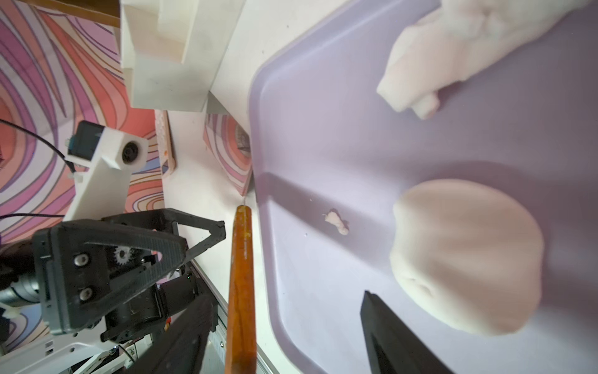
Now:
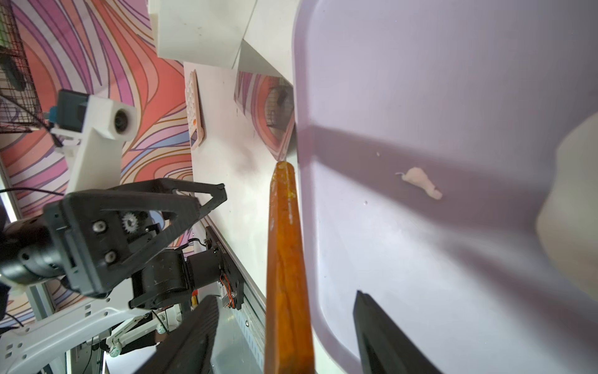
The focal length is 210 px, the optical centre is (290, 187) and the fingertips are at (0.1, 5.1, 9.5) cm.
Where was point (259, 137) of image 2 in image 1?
[225, 173]
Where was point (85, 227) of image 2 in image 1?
[66, 260]
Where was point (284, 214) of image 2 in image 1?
[241, 252]
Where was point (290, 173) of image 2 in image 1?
[247, 216]
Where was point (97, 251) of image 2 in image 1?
[72, 287]
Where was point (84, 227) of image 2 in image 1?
[65, 259]
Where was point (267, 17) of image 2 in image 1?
[228, 81]
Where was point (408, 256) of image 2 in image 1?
[332, 274]
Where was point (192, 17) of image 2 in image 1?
[163, 78]
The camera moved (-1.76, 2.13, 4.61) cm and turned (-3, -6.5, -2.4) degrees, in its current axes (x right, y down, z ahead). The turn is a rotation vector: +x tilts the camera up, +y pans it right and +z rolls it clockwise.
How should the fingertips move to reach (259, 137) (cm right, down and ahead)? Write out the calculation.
Match in image 1: (225, 173)
Lens distortion: small
Corrected for the turn = (225, 173) rotated by (3, 6.5, 2.4) degrees = (251, 160)
Parallax in y = 160 - 137 = 23 px
Pixels from centre = 160 - 187 = -27 px
Depth = (focal length * move down - pixels from centre * move ahead) / parallax = (210 * 2.13 - (-27) * 4.61) / 23 = (447.3 - (-124.47)) / 23 = 571.77 / 23 = 24.9 cm
Right of the camera ~ -3.7 cm
Down from the camera ~ -5.4 cm
Offset = (right, down, depth) - fingertips = (-3.7, -5.4, 24.9) - (0.1, 5.1, 9.5) = (-3.8, -10.5, 15.4) cm
Between the fingers? no
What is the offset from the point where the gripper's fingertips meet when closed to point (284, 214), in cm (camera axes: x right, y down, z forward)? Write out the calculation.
Match in image 1: (241, 252)
Lens distortion: small, but non-square pixels can throw off triangulation
Estimated depth ~ 11.7 cm
Right of the camera = (x - centre x) * depth / focal length = (284 - 290) * 11.7 / 210 = -0.3 cm
Down from the camera = (y - centre y) * depth / focal length = (214 - 187) * 11.7 / 210 = 1.5 cm
Offset = (right, down, depth) - fingertips = (-0.3, 1.5, 11.7) - (0.1, 5.1, 9.5) = (-0.4, -3.6, 2.2) cm
Between the fingers? no
